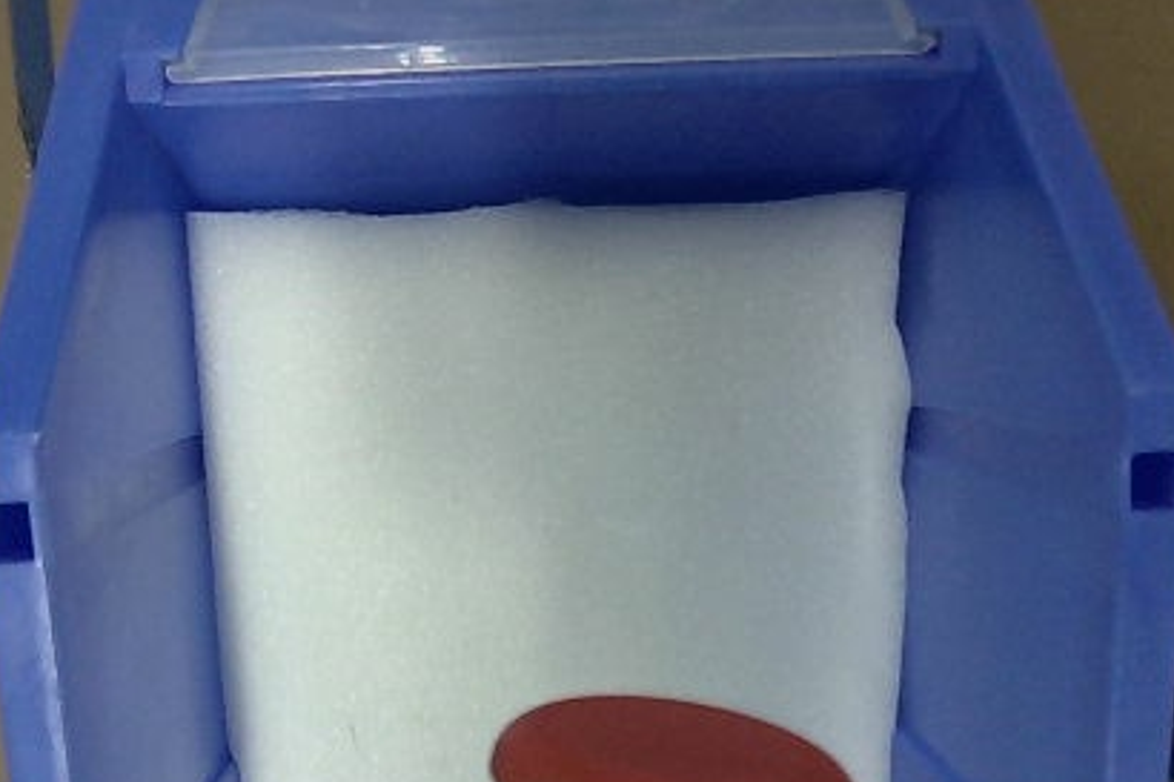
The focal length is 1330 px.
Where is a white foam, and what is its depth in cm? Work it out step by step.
Position in the image: (545, 451)
Edge pixels: (226, 653), (898, 630)
Size in pixels = √((898 − 226)² + (653 − 630)²) = 672 px
Physical size ≈ 17.0 cm
Distance = focal length × physical size ÷ size in pixels = 1330 × 17.0 ÷ 672 = 33.6 cm
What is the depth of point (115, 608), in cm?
25.7
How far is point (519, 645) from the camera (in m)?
0.336
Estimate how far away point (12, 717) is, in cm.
22.6
